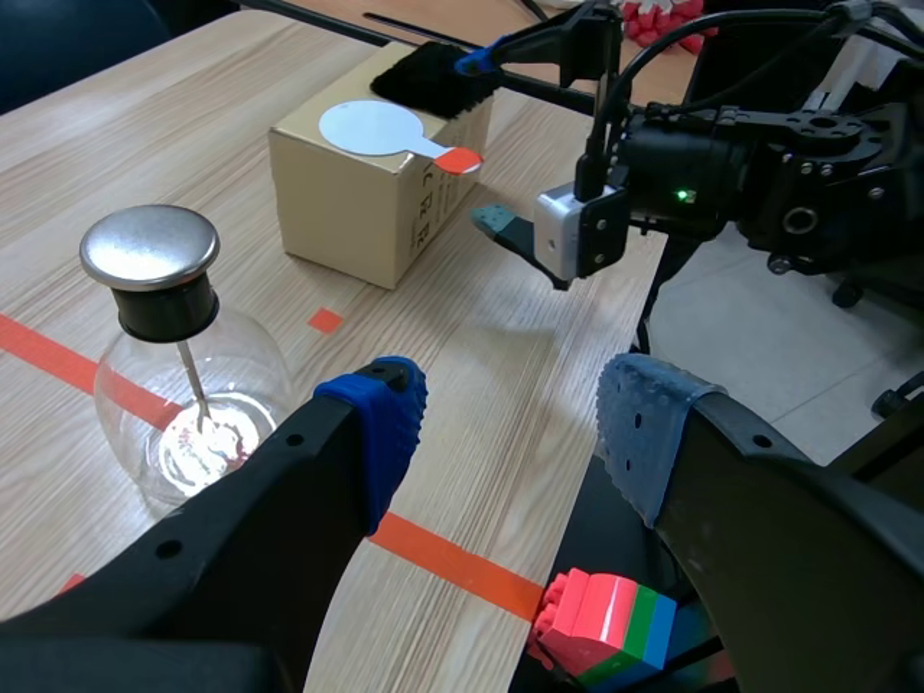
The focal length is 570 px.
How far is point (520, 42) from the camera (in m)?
0.300
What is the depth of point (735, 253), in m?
1.693
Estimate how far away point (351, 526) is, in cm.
11.8
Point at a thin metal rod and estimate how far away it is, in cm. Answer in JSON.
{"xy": [181, 345], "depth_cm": 24.4}
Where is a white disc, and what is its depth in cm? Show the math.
Pixel: (373, 129)
Edge pixels: (319, 127), (422, 127)
Apparent span = 422 - 319 = 103 px
Actual span ≈ 6.9 cm
Depth = focal length * actual span / apparent span = 570 * 6.9 / 103 = 38.2 cm
